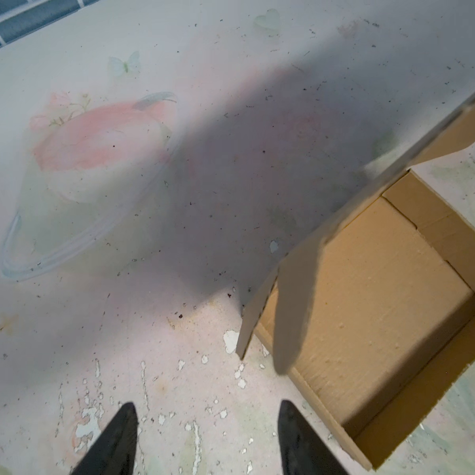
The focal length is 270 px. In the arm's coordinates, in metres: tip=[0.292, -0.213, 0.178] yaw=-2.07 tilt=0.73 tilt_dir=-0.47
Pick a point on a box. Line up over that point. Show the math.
Box: at (380, 307)
Spot straight below the gripper: (206, 365)
Error right in the picture ~ 0.173 m
Error up in the picture ~ 0.050 m
Picture right, in the arm's axes = (cos(yaw), sin(yaw)) = (cos(-2.07), sin(-2.07)) = (-0.479, -0.878)
Picture up, in the arm's axes = (-sin(yaw), cos(yaw)) = (0.878, -0.479)
Move = error right * picture right + error up * picture up = 0.173 * (-0.479, -0.878) + 0.050 * (0.878, -0.479) = (-0.039, -0.176) m
New position = tip + move = (0.292, -0.213) + (-0.039, -0.176) = (0.253, -0.389) m
Length of the move = sqrt((-0.039)**2 + (-0.176)**2) = 0.180 m
Lined up before moving (within 0.02 m)? 0.180 >= 0.02, so no
